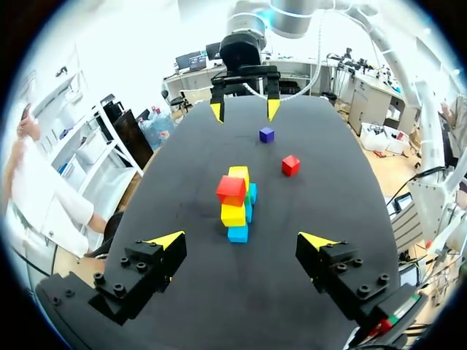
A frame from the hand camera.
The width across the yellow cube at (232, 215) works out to 3.3 centimeters.
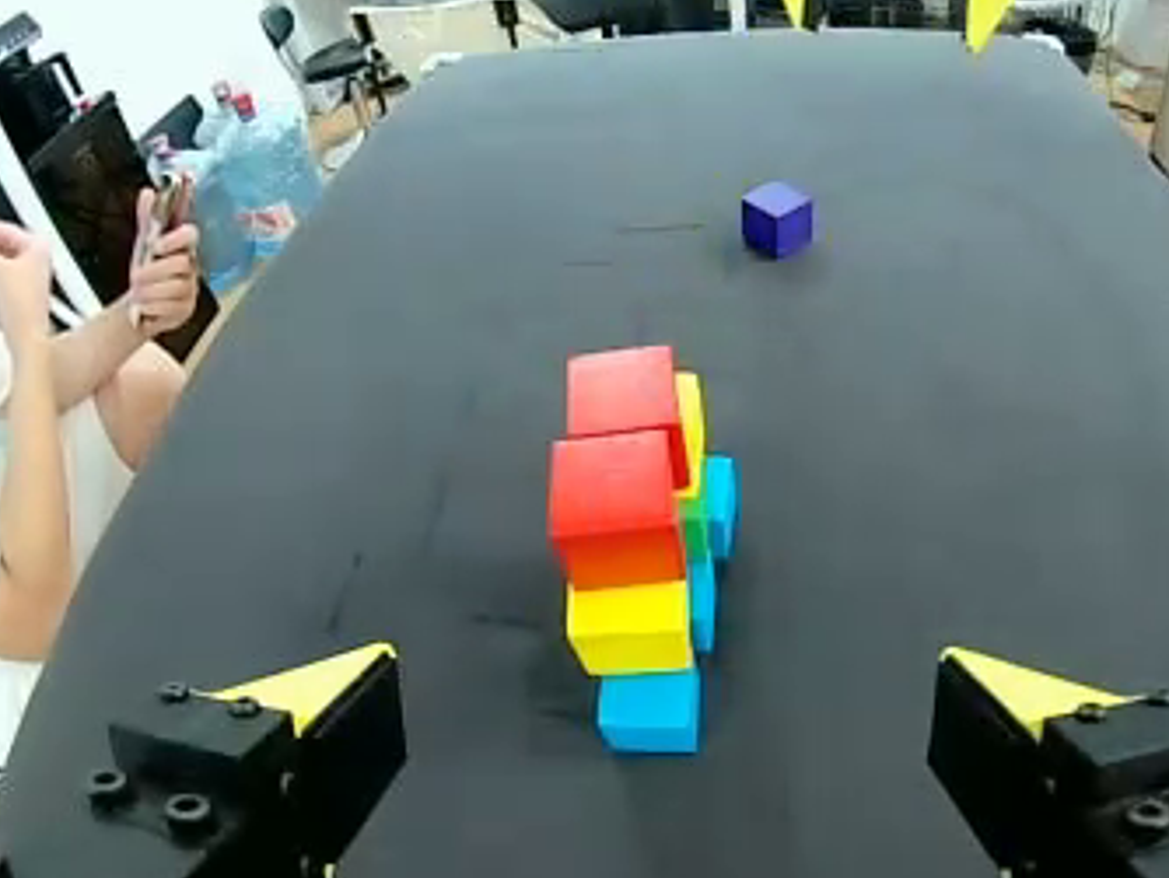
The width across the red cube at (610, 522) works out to 3.0 centimeters.
